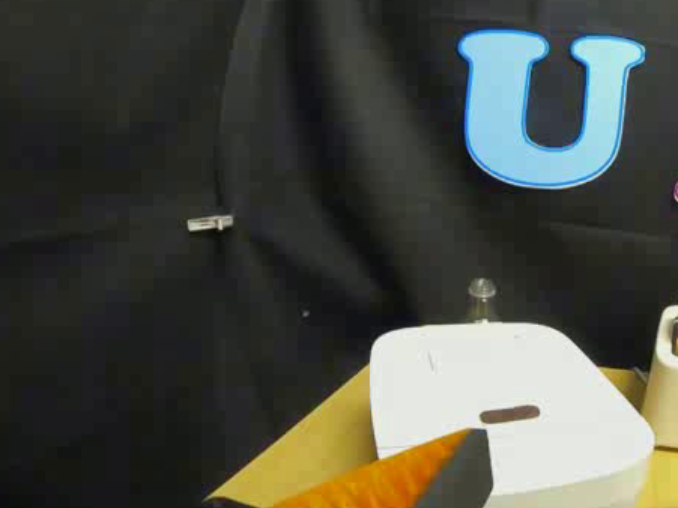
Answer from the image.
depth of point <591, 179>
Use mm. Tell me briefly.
Seen from the camera, point <591, 179> lies at a depth of 688 millimeters.
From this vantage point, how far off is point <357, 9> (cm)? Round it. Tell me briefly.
Along the camera's viewing axis, point <357, 9> is 84 centimeters out.
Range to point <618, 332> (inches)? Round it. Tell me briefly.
The z-distance from the camera to point <618, 332> is 28 inches.
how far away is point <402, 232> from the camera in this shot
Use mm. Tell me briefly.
Point <402, 232> has a depth from the camera of 861 millimeters.
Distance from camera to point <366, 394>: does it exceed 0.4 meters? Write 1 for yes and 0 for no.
1
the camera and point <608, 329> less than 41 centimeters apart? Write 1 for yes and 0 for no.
0
